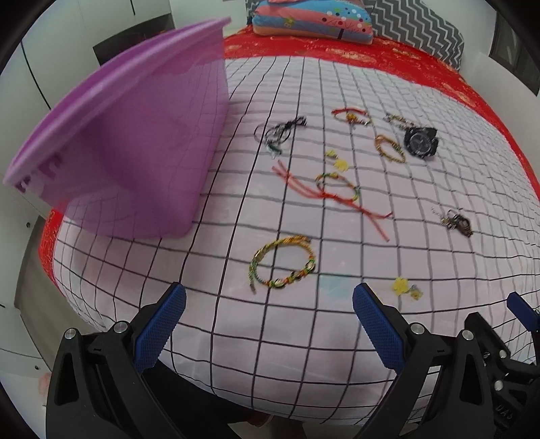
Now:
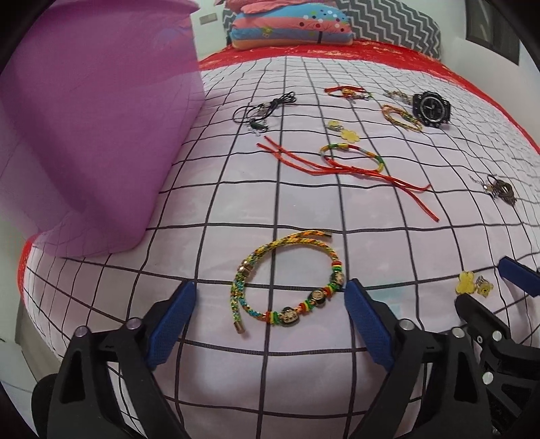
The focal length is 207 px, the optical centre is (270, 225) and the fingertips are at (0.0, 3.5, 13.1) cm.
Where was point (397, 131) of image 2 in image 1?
[381, 162]
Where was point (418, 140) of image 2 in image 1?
[397, 172]
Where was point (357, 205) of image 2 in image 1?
[332, 223]
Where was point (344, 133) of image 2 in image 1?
[337, 162]
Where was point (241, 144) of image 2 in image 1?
[260, 164]
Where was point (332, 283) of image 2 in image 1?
[307, 268]
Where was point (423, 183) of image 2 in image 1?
[386, 212]
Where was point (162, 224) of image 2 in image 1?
[204, 220]
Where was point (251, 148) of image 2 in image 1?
[267, 168]
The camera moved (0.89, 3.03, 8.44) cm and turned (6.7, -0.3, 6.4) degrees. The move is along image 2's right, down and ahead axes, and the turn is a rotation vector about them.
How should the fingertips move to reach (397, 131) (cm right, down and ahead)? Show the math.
Same point in image 1: (381, 162)
Lens distortion: too large to triangulate
Depth by eye ≈ 19.2 cm
Right of the camera ≈ 14.9 cm
Down from the camera ≈ -11.1 cm
From the fingertips = (right, down, depth) − fingertips = (14.9, -11.1, 19.2) − (0.0, 3.5, 13.1) = (14.9, -14.6, 6.1) cm
Would the fingertips close on that exact spot? no
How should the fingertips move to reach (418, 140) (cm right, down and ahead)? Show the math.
Same point in image 1: (397, 172)
Lens distortion: too large to triangulate
Depth by eye ≈ 18.0 cm
Right of the camera ≈ 17.1 cm
Down from the camera ≈ -9.9 cm
From the fingertips = (right, down, depth) − fingertips = (17.1, -9.9, 18.0) − (0.0, 3.5, 13.1) = (17.1, -13.4, 4.9) cm
Would the fingertips close on that exact spot? no
